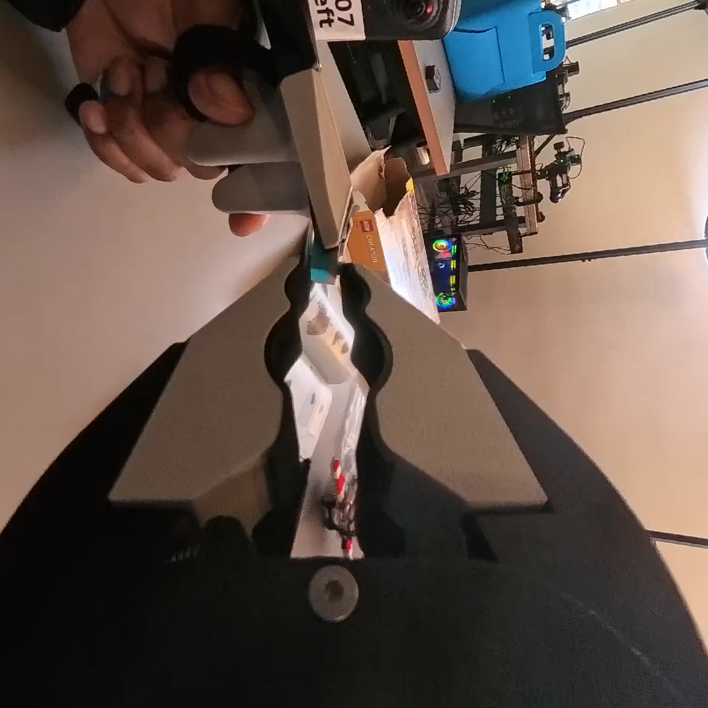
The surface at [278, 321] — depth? around 10.1 cm
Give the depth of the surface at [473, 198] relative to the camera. around 313.7 cm
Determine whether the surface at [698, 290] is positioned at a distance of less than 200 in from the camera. yep
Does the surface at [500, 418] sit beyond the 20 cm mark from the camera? nope
